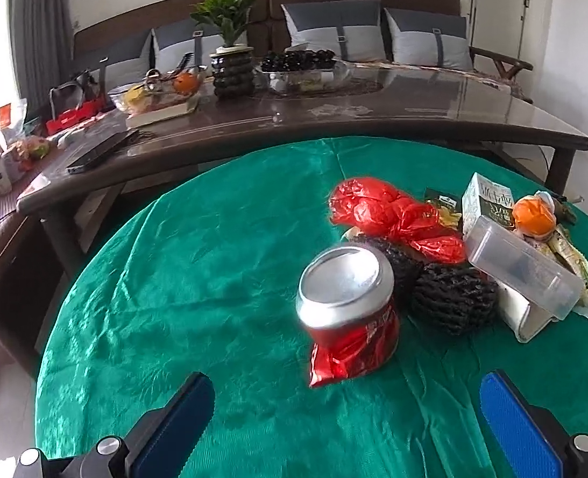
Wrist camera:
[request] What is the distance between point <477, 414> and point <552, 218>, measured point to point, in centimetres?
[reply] 18.6 centimetres.
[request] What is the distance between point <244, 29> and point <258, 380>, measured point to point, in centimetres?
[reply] 75.8 centimetres.
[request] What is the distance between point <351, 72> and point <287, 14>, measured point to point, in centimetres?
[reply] 131.4 centimetres.
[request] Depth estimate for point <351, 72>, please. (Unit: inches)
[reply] 27.8 inches.
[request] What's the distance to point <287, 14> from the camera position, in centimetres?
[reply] 161.4 centimetres.
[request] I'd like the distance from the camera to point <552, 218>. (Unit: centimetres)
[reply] 22.4 centimetres.
